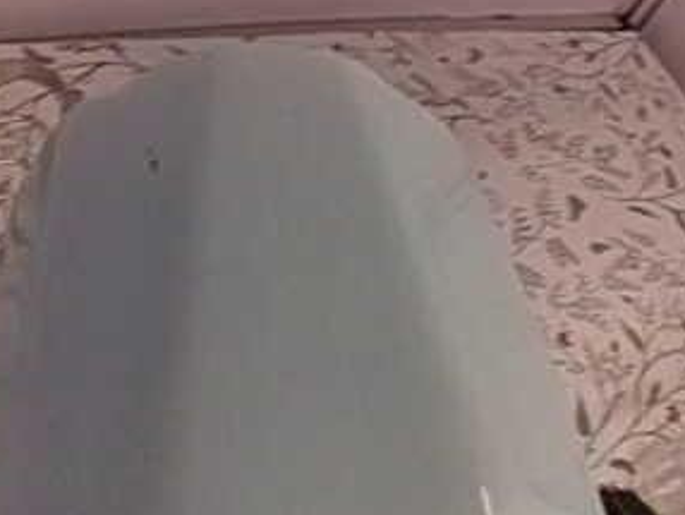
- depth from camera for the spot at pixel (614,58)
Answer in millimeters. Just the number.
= 804
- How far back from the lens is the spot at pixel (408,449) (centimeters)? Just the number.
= 6.6
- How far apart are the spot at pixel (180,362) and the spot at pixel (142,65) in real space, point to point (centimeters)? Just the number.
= 50.0
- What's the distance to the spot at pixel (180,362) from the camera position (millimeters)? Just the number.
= 70
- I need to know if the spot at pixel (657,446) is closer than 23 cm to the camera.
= no
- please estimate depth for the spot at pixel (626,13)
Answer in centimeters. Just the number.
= 90.1
